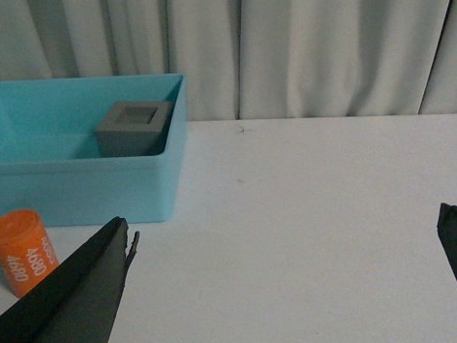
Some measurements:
Prompt: how should the end effector move to reach the orange cylinder at pixel column 17, row 237, relative to itself
In m, please. Reply in plain English.
Response: Expressed in the hand's own frame, the displacement to the orange cylinder at pixel column 17, row 237 is 0.209 m left, 0.187 m down and 0.178 m forward.

